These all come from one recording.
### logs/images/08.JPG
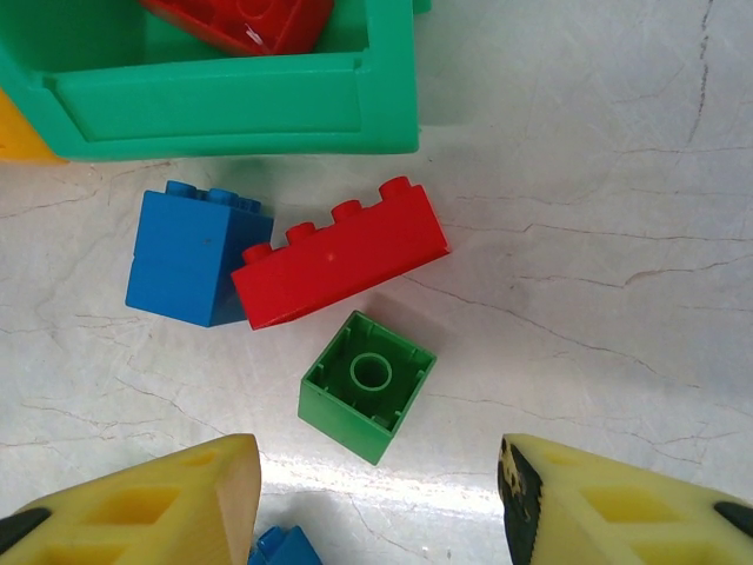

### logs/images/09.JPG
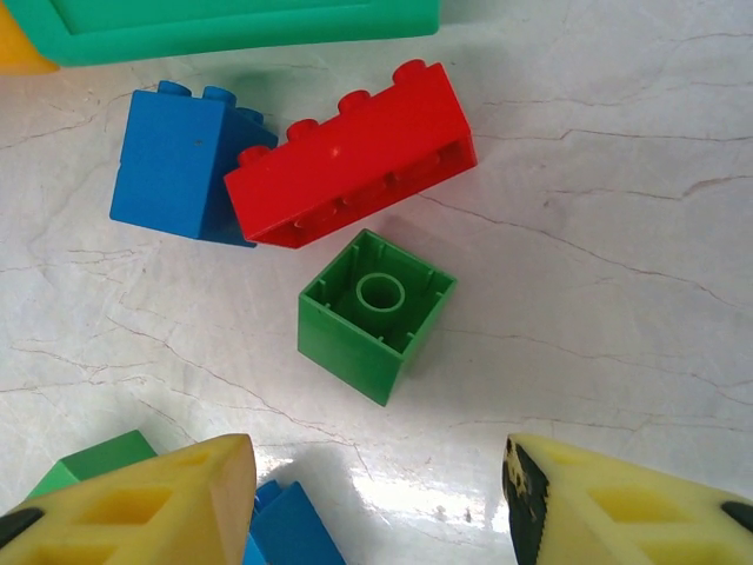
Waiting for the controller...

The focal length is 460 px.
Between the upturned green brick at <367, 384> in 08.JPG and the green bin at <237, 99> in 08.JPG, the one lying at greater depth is the upturned green brick.
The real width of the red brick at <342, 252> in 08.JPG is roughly 21 millimetres.
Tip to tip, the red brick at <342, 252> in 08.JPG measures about 63 millimetres.
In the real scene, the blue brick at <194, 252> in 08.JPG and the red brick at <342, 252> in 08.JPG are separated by 48 millimetres, point to point.
